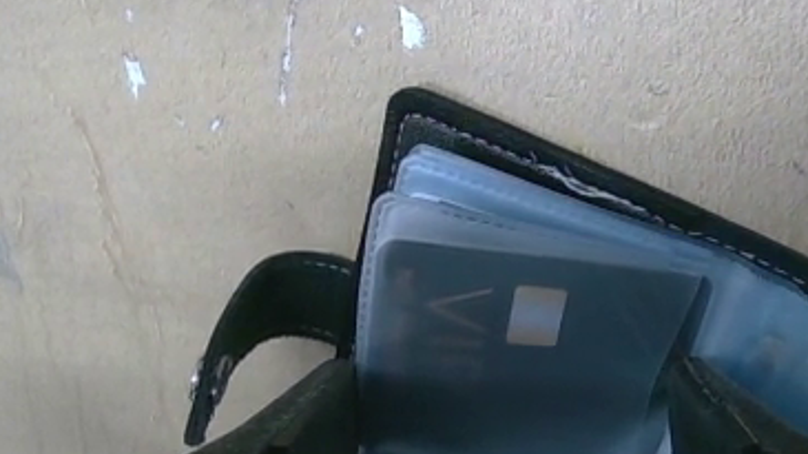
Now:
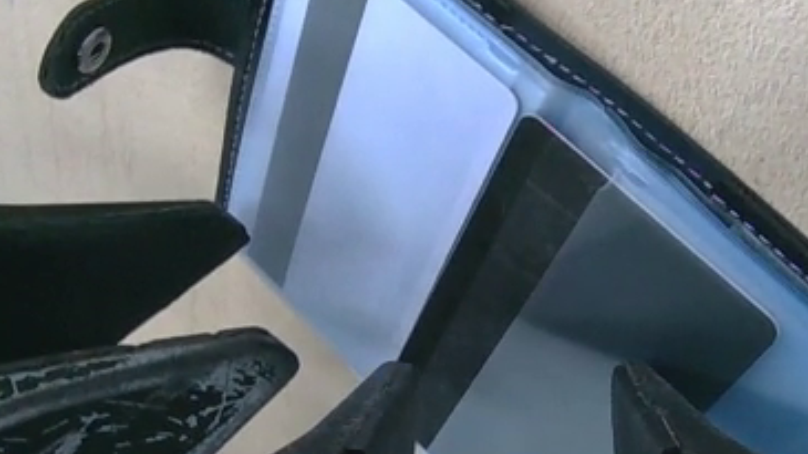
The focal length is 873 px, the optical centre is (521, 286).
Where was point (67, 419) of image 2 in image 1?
moved
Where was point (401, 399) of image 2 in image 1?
on the gripper
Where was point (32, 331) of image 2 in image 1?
out of view
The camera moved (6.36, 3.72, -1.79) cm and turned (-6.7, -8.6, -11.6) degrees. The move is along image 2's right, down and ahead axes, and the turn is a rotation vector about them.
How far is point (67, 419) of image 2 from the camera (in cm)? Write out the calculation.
Same point in image 1: it moved, so can't triangulate
Depth ≈ 13.9 cm
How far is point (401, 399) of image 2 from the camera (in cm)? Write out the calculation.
Same point in image 1: it moves with the camera, so can't triangulate
Depth ≈ 12.7 cm
